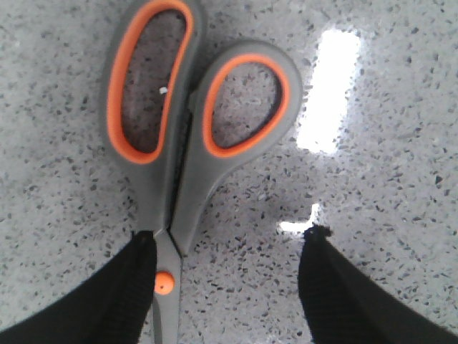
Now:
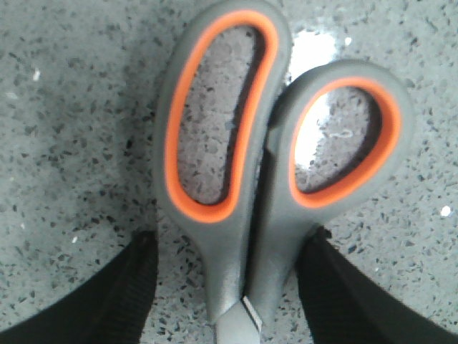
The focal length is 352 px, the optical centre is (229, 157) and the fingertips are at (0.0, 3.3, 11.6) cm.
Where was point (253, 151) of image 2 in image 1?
[175, 108]
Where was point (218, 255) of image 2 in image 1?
[148, 192]
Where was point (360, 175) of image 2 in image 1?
[261, 133]
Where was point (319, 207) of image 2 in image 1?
[227, 157]
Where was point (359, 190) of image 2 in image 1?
[258, 146]
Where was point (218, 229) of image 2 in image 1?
[148, 170]
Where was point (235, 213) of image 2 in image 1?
[161, 157]
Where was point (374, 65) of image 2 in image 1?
[275, 46]
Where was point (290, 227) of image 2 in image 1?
[203, 172]
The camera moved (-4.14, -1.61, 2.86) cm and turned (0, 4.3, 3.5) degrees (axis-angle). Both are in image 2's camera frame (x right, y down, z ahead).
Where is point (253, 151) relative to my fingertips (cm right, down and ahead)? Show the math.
Same point in image 1: (175, 108)
Lens distortion: small
Without the rotation = (175, 108) rotated by (0, -4.3, -3.5) degrees = (145, 112)
Shift in x = 145 - 253 = -108 px
Pixels from centre = 145 - 229 = -84 px
Depth = (focal length * move right - pixels from centre * move ahead) / shift = (352 * (-4.14) - (-84) * 2.86) / (-108) = (-1457.28 - (-240.24)) / (-108) = -1217.04 / (-108) = 11.3 cm
Right of the camera = (x - centre x) * depth / focal length = (253 - 229) * 11.3 / 352 = 0.8 cm
Down from the camera = (y - centre y) * depth / focal length = (151 - 157) * 11.3 / 352 = -0.2 cm
Offset = (right, down, depth) - fingertips = (0.8, -0.2, 11.3) - (0.0, 3.3, 11.6) = (0.8, -3.5, -0.3) cm
Between the fingers? no
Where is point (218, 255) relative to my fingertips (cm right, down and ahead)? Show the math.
Same point in image 1: (148, 192)
Lens distortion: small
Without the rotation = (148, 192) rotated by (0, -4.3, -3.5) degrees = (122, 199)
Shift in x = 122 - 218 = -96 px
Pixels from centre = 122 - 229 = -107 px
Depth = (focal length * move right - pixels from centre * move ahead) / shift = (352 * (-4.14) - (-107) * 2.86) / (-96) = (-1457.28 - (-306.02)) / (-96) = -1151.26 / (-96) = 12.0 cm
Right of the camera = (x - centre x) * depth / focal length = (218 - 229) * 12.0 / 352 = -0.4 cm
Down from the camera = (y - centre y) * depth / focal length = (255 - 157) * 12.0 / 352 = 3.3 cm
Offset = (right, down, depth) - fingertips = (-0.4, 3.3, 12.0) - (0.0, 3.3, 11.6) = (-0.4, 0.0, 0.4) cm
Between the fingers? yes
